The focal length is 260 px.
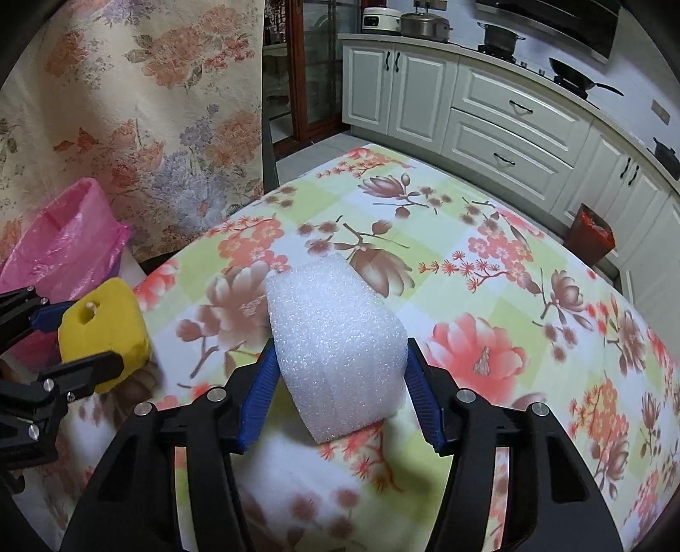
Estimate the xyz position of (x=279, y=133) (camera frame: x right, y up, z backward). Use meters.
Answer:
(-0.460, 1.089, -1.684)

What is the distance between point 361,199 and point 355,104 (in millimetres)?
1638

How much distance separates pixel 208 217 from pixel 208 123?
7.13 inches

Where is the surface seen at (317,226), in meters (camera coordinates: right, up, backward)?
(-0.021, 0.047, -0.224)

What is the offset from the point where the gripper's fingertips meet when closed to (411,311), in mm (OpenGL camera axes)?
(47, 16, -44)

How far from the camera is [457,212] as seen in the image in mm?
239

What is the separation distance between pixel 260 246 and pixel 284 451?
0.515ft

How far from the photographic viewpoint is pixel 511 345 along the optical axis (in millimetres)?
155

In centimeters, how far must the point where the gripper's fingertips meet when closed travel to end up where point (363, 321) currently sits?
3.1

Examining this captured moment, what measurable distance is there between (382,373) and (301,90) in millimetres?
1856

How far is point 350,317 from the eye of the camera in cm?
10.8

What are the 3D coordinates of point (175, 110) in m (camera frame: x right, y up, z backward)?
(-0.269, 0.275, -0.292)

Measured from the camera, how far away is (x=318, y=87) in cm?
152.1

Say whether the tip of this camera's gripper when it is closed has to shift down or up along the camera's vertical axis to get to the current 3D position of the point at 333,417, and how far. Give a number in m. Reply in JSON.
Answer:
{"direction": "down", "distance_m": 0.027}

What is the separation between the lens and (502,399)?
0.434 ft

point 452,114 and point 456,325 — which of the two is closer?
point 456,325

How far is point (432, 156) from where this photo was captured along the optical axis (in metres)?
1.397

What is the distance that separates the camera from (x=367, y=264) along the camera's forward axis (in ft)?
0.651

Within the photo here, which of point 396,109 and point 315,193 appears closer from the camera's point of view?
point 315,193

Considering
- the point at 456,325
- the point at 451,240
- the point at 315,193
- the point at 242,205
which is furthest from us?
the point at 242,205

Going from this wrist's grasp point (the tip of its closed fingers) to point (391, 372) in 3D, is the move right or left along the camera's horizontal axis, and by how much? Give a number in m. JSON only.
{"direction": "right", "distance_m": 0.020}

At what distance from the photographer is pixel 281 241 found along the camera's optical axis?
0.214 m

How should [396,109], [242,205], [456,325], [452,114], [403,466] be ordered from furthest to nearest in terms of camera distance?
[396,109] → [452,114] → [242,205] → [456,325] → [403,466]

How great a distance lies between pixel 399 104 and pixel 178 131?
1.387m

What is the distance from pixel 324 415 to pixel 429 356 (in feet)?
0.260

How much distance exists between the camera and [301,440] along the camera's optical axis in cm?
12.4
